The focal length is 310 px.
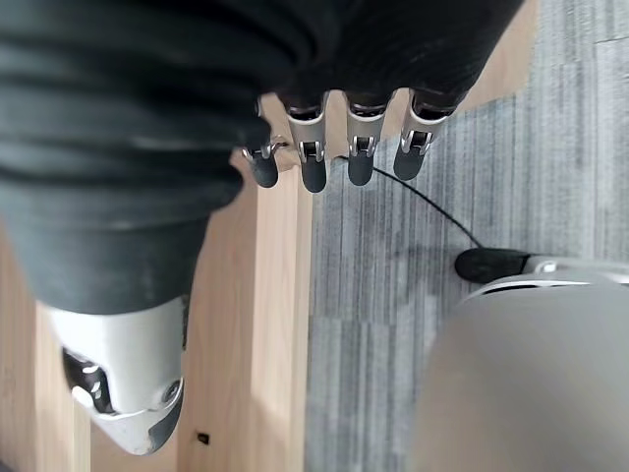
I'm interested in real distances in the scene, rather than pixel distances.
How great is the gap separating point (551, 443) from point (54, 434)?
0.493 m

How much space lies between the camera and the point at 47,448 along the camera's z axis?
0.380 metres

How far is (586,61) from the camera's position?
0.489m

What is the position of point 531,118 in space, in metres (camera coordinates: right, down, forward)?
(0.399, -0.226, 0.527)

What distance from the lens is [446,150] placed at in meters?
0.591

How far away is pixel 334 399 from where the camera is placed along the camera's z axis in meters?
0.682

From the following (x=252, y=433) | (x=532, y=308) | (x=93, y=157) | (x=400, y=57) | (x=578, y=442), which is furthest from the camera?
(x=252, y=433)

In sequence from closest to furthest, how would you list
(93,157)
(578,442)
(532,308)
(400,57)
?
1. (93,157)
2. (400,57)
3. (578,442)
4. (532,308)

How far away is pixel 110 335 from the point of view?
0.213 feet

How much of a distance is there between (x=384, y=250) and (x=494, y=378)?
1.738 feet

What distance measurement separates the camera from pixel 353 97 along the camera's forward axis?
0.365ft

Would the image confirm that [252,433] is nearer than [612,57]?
No

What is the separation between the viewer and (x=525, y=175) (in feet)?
1.738

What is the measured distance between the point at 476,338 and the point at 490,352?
0.041ft

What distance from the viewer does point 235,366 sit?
28.50 inches

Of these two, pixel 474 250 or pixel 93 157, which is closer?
pixel 93 157

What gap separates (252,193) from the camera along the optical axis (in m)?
0.722

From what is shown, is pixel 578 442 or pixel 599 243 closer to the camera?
pixel 578 442

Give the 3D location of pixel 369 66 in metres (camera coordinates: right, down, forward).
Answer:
(0.016, -0.040, 0.068)

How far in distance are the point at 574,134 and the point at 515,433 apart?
599 mm

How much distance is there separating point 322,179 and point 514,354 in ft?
0.389

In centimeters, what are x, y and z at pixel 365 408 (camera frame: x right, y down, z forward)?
(14.2, 32.8, 64.9)

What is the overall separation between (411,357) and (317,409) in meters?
0.248
